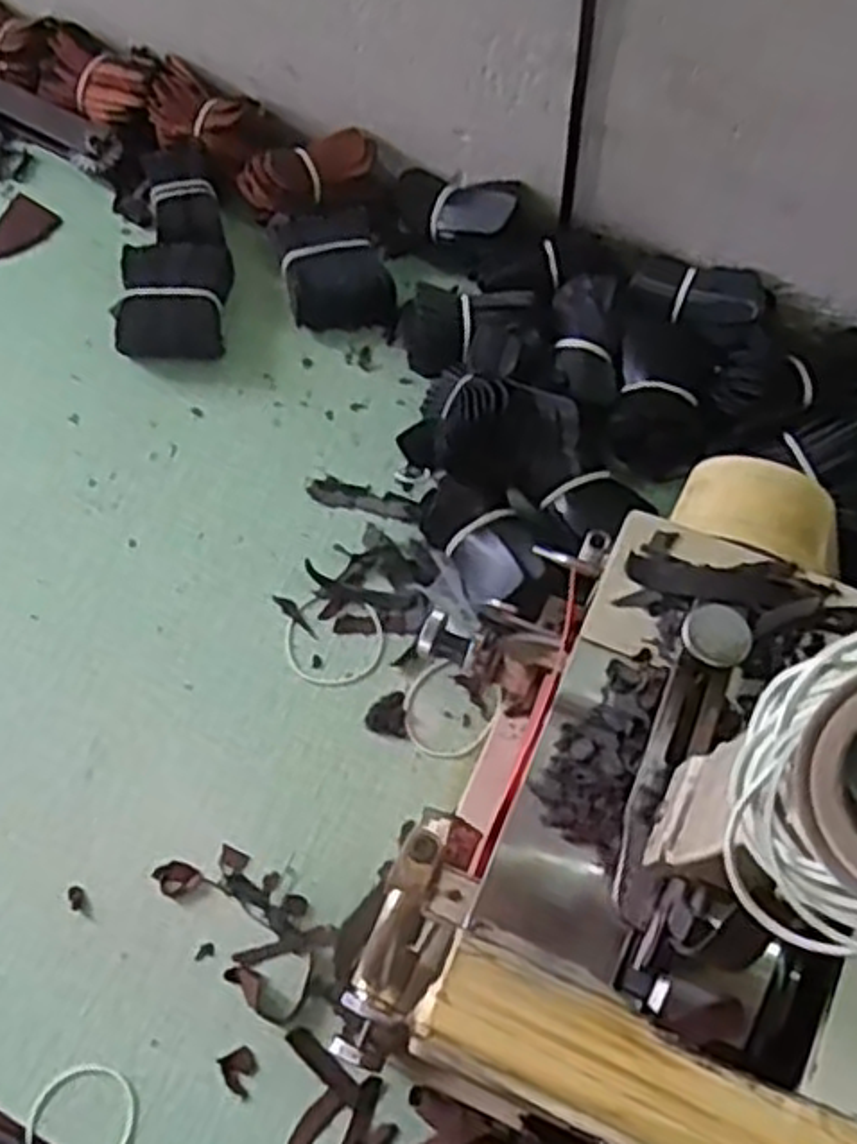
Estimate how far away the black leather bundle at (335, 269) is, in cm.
61.2
